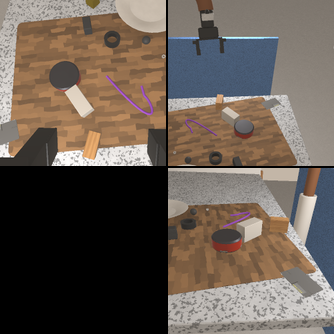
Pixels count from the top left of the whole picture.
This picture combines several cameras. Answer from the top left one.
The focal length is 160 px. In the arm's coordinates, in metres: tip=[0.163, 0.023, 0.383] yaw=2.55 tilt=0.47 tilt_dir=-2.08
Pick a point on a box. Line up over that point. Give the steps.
Box: at (79, 101)
Going straight down, the gripper lands at: (107, 131)
Error right in the image ≈ -0.070 m
Error up in the image ≈ 0.074 m
Image right, in the arm's axes = (cos(yaw), sin(yaw)) = (cos(2.55), sin(2.55)) = (-0.830, 0.558)
Image up, in the arm's axes = (-sin(yaw), cos(yaw)) = (-0.558, -0.830)
Move = error right × image right + error up × image up = -0.070 × (-0.830, 0.558) + 0.074 × (-0.558, -0.830) = (0.017, -0.100) m
Target = tip + move = (0.163, 0.023) + (0.017, -0.100) = (0.180, -0.077) m
Distance to move = √(0.017² + (-0.100)²) = 0.101 m
Lined up to begin with (within 0.02 m)? 0.101 ≥ 0.02, so no
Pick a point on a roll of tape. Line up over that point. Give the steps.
Roll of tape: at (112, 35)
Going straight down, the gripper lands at: (107, 131)
Error right in the image ≈ 0.014 m
Error up in the image ≈ 0.288 m
Image right, in the arm's axes = (cos(yaw), sin(yaw)) = (cos(2.55), sin(2.55)) = (-0.830, 0.558)
Image up, in the arm's axes = (-sin(yaw), cos(yaw)) = (-0.558, -0.830)
Move = error right × image right + error up × image up = 0.014 × (-0.830, 0.558) + 0.288 × (-0.558, -0.830) = (-0.172, -0.231) m
Target = tip + move = (0.163, 0.023) + (-0.172, -0.231) = (-0.009, -0.208) m
Distance to move = √((-0.172)² + (-0.231)²) = 0.288 m
Lined up to begin with (within 0.02 m)? 0.288 ≥ 0.02, so no
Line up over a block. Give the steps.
Block: at (92, 145)
Going straight down, the gripper lands at: (107, 131)
Error right in the image ≈ -0.037 m
Error up in the image ≈ -0.030 m
Image right, in the arm's axes = (cos(yaw), sin(yaw)) = (cos(2.55), sin(2.55)) = (-0.830, 0.558)
Image up, in the arm's axes = (-sin(yaw), cos(yaw)) = (-0.558, -0.830)
Move = error right × image right + error up × image up = -0.037 × (-0.830, 0.558) + (-0.030) × (-0.558, -0.830) = (0.047, 0.004) m
Target = tip + move = (0.163, 0.023) + (0.047, 0.004) = (0.210, 0.027) m
Distance to move = √(0.047² + 0.004²) = 0.047 m
Lined up to begin with (within 0.02 m)? 0.047 ≥ 0.02, so no
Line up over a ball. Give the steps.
Ball: at (145, 40)
Going straight down, the gripper lands at: (107, 131)
Error right in the image ≈ 0.114 m
Error up in the image ≈ 0.260 m
Image right, in the arm's axes = (cos(yaw), sin(yaw)) = (cos(2.55), sin(2.55)) = (-0.830, 0.558)
Image up, in the arm's axes = (-sin(yaw), cos(yaw)) = (-0.558, -0.830)
Move = error right × image right + error up × image up = 0.114 × (-0.830, 0.558) + 0.260 × (-0.558, -0.830) = (-0.240, -0.152) m
Target = tip + move = (0.163, 0.023) + (-0.240, -0.152) = (-0.077, -0.129) m
Distance to move = √((-0.240)² + (-0.152)²) = 0.284 m
Lined up to begin with (within 0.02 m)? 0.284 ≥ 0.02, so no
